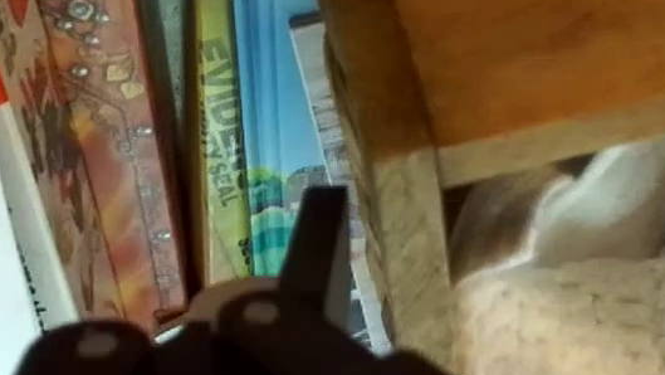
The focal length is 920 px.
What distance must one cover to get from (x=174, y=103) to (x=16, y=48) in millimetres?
94

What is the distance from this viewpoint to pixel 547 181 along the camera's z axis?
19.9 centimetres

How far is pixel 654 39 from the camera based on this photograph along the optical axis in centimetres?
13.9

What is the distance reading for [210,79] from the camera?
11.09 inches

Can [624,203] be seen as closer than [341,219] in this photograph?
No

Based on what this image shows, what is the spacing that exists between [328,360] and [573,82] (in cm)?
5.9

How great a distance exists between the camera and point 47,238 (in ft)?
0.81

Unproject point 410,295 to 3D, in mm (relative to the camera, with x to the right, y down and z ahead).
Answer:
(14, 18, 161)

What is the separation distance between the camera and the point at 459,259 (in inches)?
7.61

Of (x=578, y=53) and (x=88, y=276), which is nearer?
(x=578, y=53)

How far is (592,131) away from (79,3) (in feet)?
0.55

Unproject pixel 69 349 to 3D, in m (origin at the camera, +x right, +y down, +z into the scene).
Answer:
(-0.030, 0.018, 0.113)

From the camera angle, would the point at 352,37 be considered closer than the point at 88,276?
Yes

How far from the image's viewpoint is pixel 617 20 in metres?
0.14

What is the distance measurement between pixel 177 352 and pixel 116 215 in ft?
0.66

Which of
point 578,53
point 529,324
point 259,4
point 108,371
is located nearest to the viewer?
point 108,371

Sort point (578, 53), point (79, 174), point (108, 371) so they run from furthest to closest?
point (79, 174), point (578, 53), point (108, 371)

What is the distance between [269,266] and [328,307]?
0.21 metres

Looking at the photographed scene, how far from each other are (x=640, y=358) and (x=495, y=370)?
4.7cm

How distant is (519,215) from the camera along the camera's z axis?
194mm

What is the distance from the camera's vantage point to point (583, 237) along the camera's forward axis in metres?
0.24

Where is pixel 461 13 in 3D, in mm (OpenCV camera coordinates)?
(21, -29, 149)

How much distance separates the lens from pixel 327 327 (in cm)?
11.6
